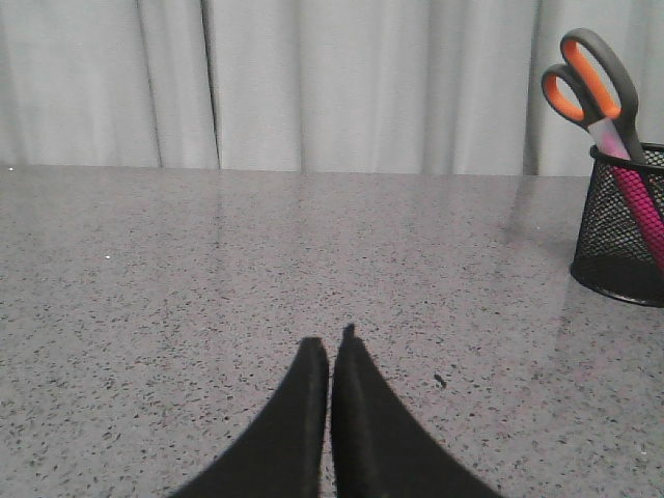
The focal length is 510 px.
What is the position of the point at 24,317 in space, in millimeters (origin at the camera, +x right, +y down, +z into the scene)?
(-187, 54, 313)

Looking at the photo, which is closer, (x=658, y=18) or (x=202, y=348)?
(x=202, y=348)

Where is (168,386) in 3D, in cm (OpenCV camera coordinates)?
(-8.2, 7.9, 25.8)

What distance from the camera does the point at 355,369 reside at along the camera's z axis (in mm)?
95

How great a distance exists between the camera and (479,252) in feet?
1.417

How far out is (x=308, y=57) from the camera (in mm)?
641

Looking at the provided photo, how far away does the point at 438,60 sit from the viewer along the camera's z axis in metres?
0.643

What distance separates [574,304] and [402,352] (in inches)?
5.52

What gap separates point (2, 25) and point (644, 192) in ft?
2.187

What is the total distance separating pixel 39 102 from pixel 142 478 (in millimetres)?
556

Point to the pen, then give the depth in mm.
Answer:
[645, 214], 347 mm

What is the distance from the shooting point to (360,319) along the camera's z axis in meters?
0.324

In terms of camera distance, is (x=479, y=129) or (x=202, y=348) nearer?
(x=202, y=348)

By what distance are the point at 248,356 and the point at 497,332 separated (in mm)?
151

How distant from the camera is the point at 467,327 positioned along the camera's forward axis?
31.9 cm

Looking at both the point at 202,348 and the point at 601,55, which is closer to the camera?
the point at 202,348

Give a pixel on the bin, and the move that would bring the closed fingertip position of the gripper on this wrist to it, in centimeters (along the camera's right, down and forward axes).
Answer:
[623,233], offset (20.7, -2.9, 25.1)

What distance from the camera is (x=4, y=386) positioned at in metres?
0.254

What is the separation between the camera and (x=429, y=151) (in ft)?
2.219
